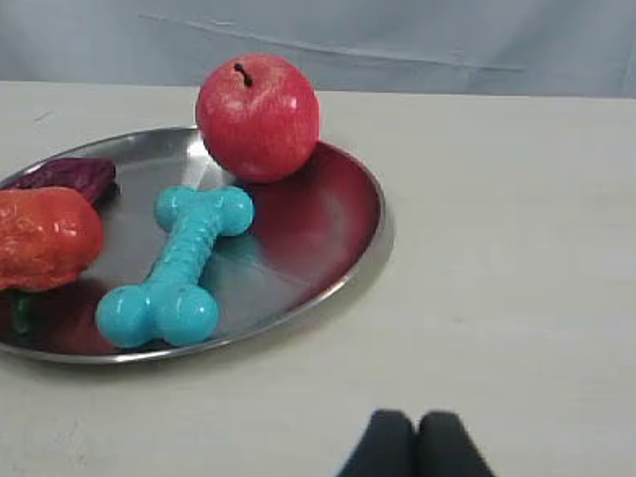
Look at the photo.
### Let's figure out how wide the red apple located at (256,118) is. Tell me briefly.
Just about 8.0 centimetres.

### What's the depth to the red apple located at (256,118)? Tell me briefly.
51.3 centimetres from the camera.

### How far does the turquoise bone located at (181,269) sit from the round silver plate located at (331,238)? Tell me briefly.
9.9 centimetres

### Tell me which of the round silver plate located at (331,238) and the orange lumpy toy located at (17,238) is more distant from the lens. Tell me briefly.
The round silver plate.

### How far apart, point to point, are the red apple located at (256,118) and the orange lumpy toy located at (17,238)? Tell me briefly.
Close to 16.7 centimetres.

